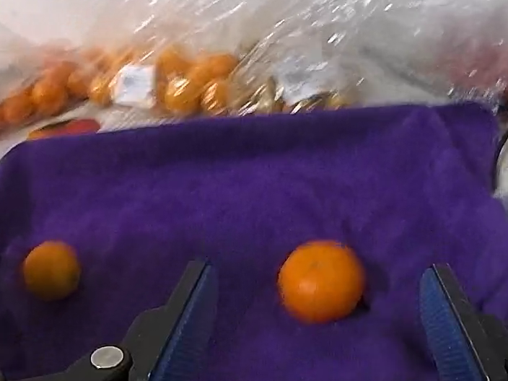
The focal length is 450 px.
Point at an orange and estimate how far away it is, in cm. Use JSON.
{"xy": [320, 278], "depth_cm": 20.2}
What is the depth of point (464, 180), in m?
0.242
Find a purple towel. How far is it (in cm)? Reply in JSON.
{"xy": [396, 183], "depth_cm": 28.8}
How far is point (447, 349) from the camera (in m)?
0.088
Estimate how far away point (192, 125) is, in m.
0.310
